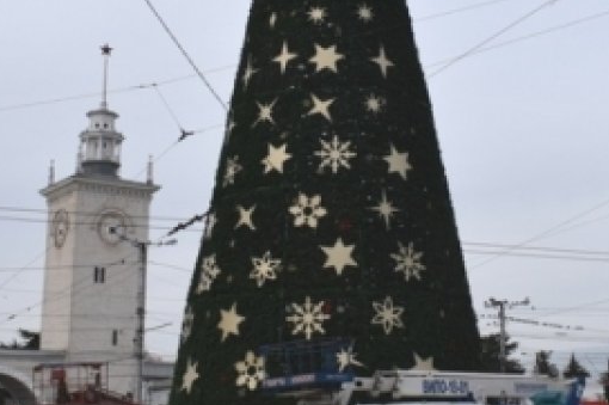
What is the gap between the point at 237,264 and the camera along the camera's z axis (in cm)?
1889

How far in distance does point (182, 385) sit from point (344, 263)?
12.1 ft

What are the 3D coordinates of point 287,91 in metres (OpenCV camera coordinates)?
(-0.30, -1.94, 19.29)

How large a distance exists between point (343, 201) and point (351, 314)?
188cm

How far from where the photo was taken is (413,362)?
1796 cm

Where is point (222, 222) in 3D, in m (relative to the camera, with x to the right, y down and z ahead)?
(-1.42, 0.34, 19.45)

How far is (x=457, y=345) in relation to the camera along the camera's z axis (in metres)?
18.8

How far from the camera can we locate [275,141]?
19128 millimetres

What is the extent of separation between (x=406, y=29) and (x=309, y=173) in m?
3.59

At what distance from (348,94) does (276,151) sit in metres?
1.56

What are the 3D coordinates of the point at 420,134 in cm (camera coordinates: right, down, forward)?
(207, -121, 1963)

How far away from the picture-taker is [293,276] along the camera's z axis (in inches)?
718

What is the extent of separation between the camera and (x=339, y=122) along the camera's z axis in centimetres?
1880

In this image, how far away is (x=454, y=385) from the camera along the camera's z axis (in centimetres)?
1671

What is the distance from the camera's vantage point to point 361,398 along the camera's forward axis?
16766 mm

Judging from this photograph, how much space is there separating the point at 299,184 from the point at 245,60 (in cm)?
309

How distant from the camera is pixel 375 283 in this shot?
59.2 feet

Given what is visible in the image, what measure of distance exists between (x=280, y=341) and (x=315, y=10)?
229 inches

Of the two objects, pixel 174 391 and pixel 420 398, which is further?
pixel 174 391

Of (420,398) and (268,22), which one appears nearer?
(420,398)
